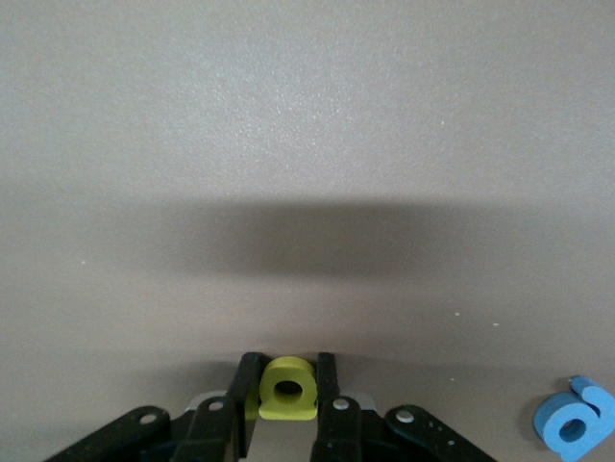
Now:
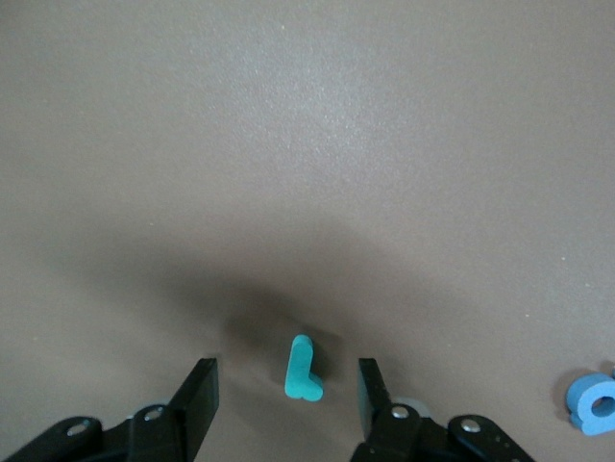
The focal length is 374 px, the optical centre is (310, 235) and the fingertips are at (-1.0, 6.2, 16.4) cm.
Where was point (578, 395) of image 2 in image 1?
[544, 418]
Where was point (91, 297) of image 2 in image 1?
out of view
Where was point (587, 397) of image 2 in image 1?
[554, 420]
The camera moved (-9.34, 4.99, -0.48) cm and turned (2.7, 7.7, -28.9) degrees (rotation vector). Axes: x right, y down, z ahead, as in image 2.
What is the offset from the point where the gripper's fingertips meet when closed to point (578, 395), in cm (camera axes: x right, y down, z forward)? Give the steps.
Same point in image 1: (544, 418)
Lens distortion: small
Corrected for the turn = (544, 418) rotated by (-2.7, -7.7, 28.9) degrees = (371, 506)
Disparity in x = 371 - 578 = -207 px
Pixels from centre = 371 - 310 = 61 px
Depth = (focal length * move right - pixels from centre * move ahead) / disparity = (374 * (-9.34) - 61 * (-0.48)) / (-207) = (-3493.16 - (-29.28)) / (-207) = -3463.88 / (-207) = 16.7 cm
Right of the camera = (x - centre x) * depth / focal length = (578 - 310) * 16.7 / 374 = 12.0 cm
Down from the camera = (y - centre y) * depth / focal length = (395 - 235) * 16.7 / 374 = 7.1 cm
Offset = (right, down, depth) - fingertips = (12.0, 7.1, 16.7) - (-1.0, 6.2, 16.4) = (13.0, 0.9, 0.3) cm
Between the fingers? no
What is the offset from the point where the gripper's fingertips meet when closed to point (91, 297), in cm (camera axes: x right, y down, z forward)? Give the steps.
Same point in image 1: out of view, so can't triangulate
Depth: about 15.7 cm
Right of the camera = (x - centre x) * depth / focal length = (91 - 310) * 15.7 / 374 = -9.2 cm
Down from the camera = (y - centre y) * depth / focal length = (297 - 235) * 15.7 / 374 = 2.6 cm
Offset = (right, down, depth) - fingertips = (-9.2, 2.6, 15.7) - (-1.0, 6.2, 16.4) = (-8.2, -3.6, -0.7) cm
Between the fingers? no
